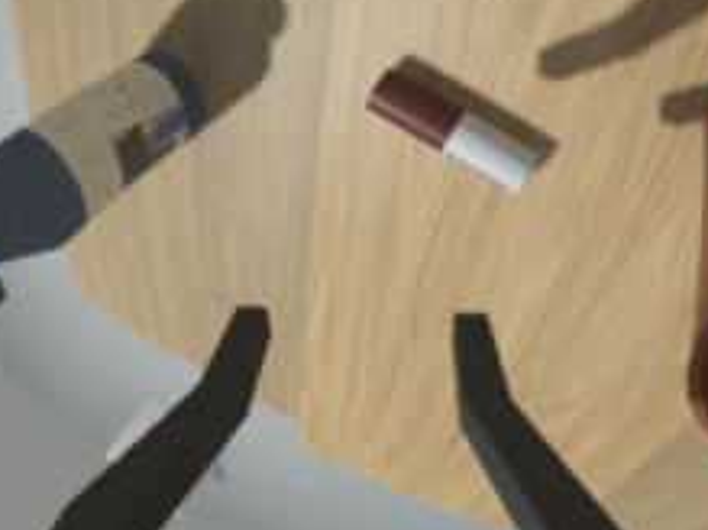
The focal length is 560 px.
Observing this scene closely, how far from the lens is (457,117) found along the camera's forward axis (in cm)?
19.1

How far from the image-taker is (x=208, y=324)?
1.304ft

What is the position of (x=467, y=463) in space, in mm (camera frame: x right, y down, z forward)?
(78, 143, 375)

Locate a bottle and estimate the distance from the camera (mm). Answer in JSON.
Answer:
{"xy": [69, 166], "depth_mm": 196}

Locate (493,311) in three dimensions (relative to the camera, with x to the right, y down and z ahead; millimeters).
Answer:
(67, 24, 266)

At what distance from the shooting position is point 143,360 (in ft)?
8.191

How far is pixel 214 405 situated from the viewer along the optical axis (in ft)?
0.384

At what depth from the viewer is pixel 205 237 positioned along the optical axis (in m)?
0.329

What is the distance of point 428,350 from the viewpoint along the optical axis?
1.004ft

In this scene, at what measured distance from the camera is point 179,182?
0.306m

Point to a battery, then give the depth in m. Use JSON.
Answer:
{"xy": [450, 130], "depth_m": 0.191}

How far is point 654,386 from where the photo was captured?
25.4cm
